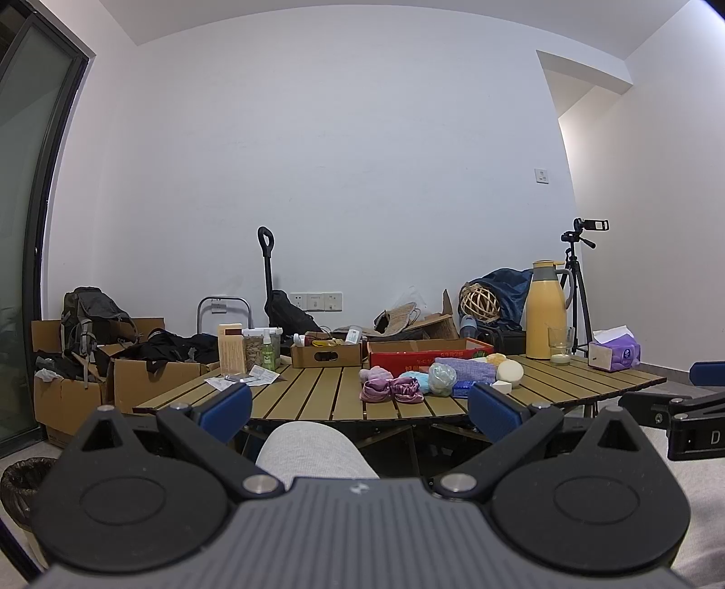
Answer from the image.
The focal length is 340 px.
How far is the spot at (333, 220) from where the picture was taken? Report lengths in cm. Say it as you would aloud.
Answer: one hundred sixty-five centimetres
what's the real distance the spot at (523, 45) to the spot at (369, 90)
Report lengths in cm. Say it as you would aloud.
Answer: one hundred twenty-seven centimetres
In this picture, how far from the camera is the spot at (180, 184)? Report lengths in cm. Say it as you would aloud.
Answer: one hundred sixty-three centimetres
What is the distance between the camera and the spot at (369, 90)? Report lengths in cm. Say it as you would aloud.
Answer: one hundred sixty-six centimetres
